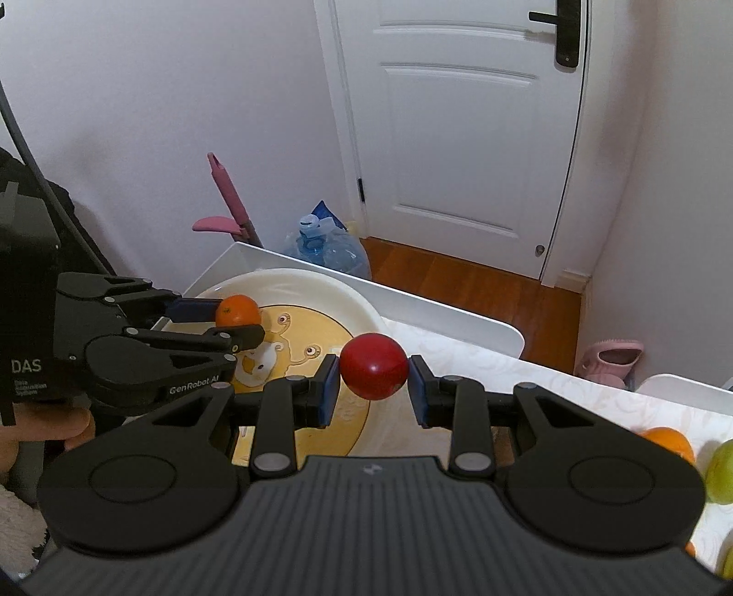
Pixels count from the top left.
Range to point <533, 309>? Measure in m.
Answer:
1.152
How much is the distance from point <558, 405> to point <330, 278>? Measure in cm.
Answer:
21.0
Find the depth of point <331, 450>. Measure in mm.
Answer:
202
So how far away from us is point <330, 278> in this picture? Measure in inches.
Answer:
10.5
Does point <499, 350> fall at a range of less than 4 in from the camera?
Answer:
No
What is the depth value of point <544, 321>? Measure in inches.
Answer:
43.7
